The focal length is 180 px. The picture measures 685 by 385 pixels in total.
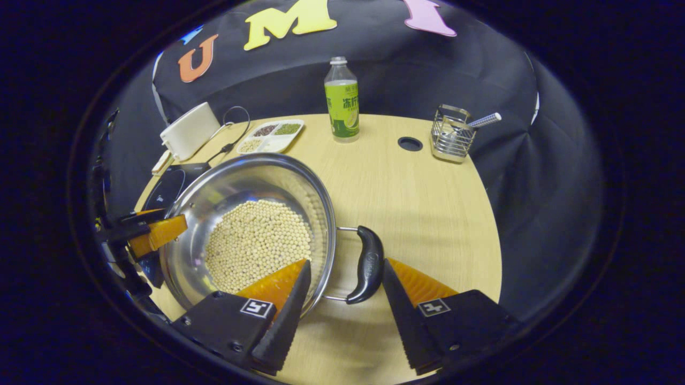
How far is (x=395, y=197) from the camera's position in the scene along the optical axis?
25.9 cm

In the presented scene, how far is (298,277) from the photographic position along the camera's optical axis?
11.0cm

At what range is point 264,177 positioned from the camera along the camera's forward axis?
239 mm

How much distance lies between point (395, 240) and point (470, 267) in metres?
0.121

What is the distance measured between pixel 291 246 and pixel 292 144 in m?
0.281

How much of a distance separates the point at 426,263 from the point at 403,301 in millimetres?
132

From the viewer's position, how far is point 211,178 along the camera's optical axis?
21.5cm

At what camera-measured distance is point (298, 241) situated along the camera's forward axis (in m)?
0.214

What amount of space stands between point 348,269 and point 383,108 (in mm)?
573

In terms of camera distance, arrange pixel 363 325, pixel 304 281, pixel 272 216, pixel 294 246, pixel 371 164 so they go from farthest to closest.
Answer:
1. pixel 371 164
2. pixel 272 216
3. pixel 294 246
4. pixel 363 325
5. pixel 304 281

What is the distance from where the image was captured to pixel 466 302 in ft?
0.180

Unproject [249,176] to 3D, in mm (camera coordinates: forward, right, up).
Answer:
(238, -148, 36)

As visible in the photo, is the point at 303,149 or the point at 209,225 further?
the point at 303,149

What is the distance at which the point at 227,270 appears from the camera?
0.185 m

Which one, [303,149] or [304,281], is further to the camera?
[303,149]

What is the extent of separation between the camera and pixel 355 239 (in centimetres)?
22.1

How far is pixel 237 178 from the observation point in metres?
0.236

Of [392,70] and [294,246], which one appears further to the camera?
[392,70]

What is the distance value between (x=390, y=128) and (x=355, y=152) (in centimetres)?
14.5

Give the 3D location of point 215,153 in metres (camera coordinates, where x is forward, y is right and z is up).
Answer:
(0.394, -0.387, 0.149)

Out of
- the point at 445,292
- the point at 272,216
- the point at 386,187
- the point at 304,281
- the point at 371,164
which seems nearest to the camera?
the point at 445,292

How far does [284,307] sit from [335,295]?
123 mm

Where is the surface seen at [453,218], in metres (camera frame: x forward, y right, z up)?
(0.221, 0.165, -0.038)
